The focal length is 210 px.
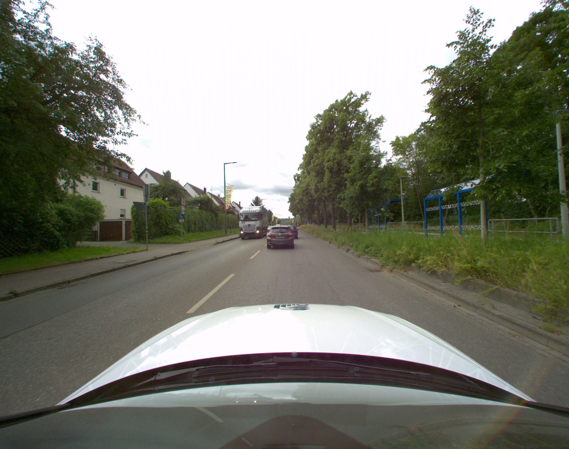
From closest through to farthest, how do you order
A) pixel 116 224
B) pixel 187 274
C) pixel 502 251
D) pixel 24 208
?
1. pixel 502 251
2. pixel 187 274
3. pixel 24 208
4. pixel 116 224

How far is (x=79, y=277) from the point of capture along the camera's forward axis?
22.3 ft

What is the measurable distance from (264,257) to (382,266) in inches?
202

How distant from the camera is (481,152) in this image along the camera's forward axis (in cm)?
588

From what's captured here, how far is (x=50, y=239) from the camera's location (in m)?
11.2

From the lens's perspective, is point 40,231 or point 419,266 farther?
point 40,231

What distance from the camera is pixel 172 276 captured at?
6726 millimetres

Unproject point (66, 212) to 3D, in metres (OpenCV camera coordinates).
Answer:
(-12.37, -0.62, 11.84)

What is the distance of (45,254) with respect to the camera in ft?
34.2

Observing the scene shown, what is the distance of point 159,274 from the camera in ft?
23.4

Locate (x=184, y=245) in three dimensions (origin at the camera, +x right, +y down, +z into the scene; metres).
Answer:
(-8.45, 1.80, 17.30)

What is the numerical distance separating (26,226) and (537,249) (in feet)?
59.3

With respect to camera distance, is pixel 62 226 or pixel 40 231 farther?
pixel 62 226

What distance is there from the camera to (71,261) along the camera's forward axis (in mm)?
9107

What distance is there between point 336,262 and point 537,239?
17.7 ft

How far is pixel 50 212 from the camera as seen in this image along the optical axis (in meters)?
9.49

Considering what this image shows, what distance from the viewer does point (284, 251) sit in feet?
40.0

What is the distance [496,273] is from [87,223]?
19.4 meters

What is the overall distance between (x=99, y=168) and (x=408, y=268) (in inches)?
485

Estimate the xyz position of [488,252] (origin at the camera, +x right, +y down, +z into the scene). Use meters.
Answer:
(4.13, 0.59, 4.39)

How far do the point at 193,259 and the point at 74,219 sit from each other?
8.18 meters

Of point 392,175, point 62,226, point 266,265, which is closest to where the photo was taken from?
point 266,265
